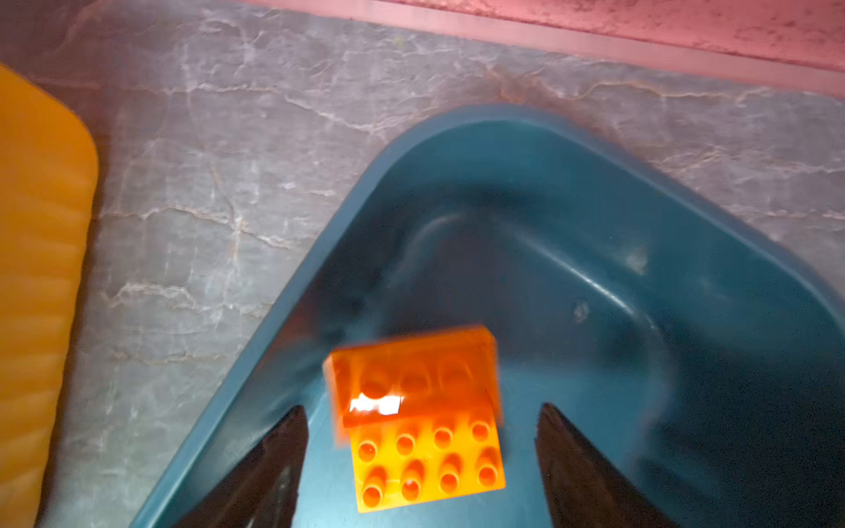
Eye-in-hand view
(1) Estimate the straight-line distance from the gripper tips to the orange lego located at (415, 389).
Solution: ~2.0 centimeters
